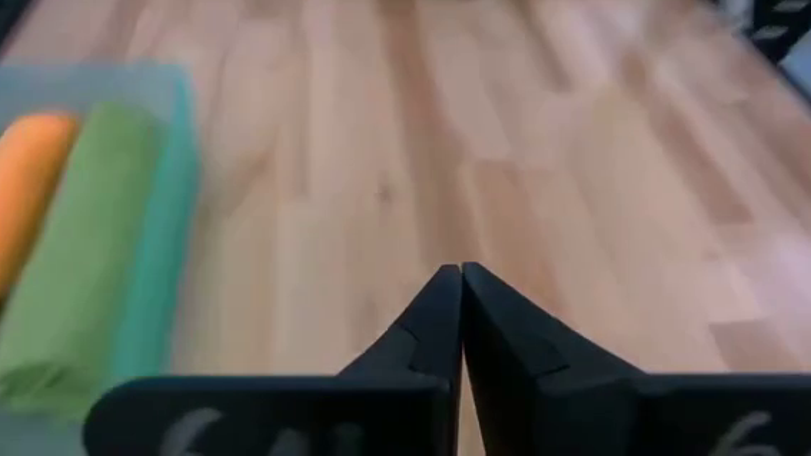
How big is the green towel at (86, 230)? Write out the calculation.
Actual span ≈ 16.0 cm
Edges: (36, 410), (121, 106)
Span in the image = √((121 - 36)² + (410 - 106)²) = 316 px
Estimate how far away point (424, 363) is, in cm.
6.1
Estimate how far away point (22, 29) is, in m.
0.40
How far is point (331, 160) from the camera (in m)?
0.34
